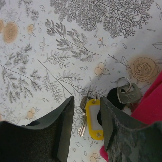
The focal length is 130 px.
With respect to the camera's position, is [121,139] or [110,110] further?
[110,110]

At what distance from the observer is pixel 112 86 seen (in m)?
0.155

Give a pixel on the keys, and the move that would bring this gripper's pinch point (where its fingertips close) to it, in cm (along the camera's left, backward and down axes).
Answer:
(95, 118), offset (-1.0, -0.9, 2.5)

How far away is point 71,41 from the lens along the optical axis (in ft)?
0.613

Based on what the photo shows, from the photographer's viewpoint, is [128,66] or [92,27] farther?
[92,27]

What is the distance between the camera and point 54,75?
0.196 meters

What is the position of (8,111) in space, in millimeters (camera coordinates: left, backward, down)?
(128, -237, 55)

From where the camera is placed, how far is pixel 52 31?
0.204 metres

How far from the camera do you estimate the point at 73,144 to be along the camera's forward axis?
0.173m

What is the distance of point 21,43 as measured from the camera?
234 millimetres

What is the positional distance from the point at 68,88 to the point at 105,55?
0.219ft

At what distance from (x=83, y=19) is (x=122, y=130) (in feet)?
0.531

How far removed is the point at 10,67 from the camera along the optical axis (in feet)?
0.797

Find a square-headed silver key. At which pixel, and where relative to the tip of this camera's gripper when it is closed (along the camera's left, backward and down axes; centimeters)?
[129, 93], offset (-4.6, 0.6, -0.6)

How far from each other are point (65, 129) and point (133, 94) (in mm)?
86

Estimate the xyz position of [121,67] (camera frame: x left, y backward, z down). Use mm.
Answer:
(-48, -151, -15)

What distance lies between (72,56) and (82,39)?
2.7cm

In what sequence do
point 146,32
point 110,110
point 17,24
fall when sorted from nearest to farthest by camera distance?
point 110,110 → point 146,32 → point 17,24

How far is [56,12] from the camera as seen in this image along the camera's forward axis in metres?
0.203
